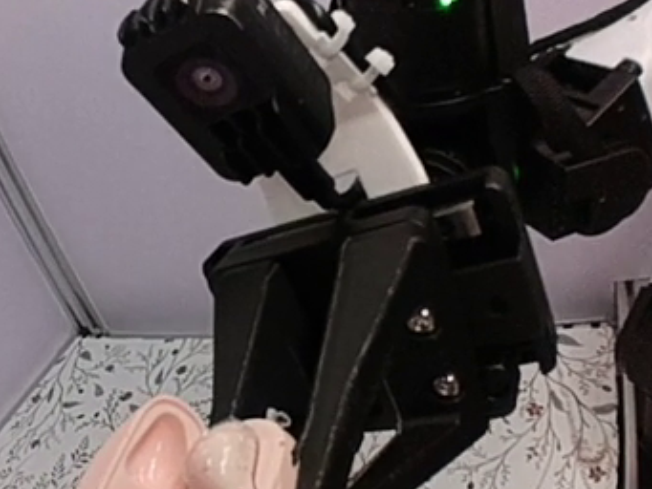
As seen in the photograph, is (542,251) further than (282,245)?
Yes

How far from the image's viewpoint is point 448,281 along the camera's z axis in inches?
6.54

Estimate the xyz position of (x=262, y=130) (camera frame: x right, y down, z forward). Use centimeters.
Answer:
(-1.5, -2.8, 15.8)

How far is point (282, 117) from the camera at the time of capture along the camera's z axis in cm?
15.5

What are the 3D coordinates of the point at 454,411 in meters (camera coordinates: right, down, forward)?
(0.034, 0.044, 0.167)

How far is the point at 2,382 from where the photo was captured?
781mm

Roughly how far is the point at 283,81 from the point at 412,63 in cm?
9.4

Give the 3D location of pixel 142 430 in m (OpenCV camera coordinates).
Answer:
(-0.037, 0.039, 0.127)

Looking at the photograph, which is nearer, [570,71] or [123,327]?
[570,71]

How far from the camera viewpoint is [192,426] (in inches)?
5.24

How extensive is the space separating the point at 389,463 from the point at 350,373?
0.029 metres

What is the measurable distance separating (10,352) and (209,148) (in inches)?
30.26

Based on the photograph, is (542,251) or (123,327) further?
(123,327)

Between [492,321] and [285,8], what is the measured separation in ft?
0.333

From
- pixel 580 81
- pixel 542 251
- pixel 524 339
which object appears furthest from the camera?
pixel 542 251

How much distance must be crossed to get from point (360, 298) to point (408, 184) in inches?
1.91

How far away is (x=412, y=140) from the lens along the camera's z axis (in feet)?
0.777

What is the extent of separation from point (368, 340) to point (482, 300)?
0.049 m

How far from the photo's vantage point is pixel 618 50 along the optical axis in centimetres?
27.7

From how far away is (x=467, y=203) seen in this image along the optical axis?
6.81 inches

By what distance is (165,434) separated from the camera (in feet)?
0.428

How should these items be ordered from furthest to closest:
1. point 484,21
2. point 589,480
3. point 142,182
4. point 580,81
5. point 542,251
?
point 142,182, point 542,251, point 589,480, point 580,81, point 484,21

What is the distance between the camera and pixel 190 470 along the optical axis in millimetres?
120
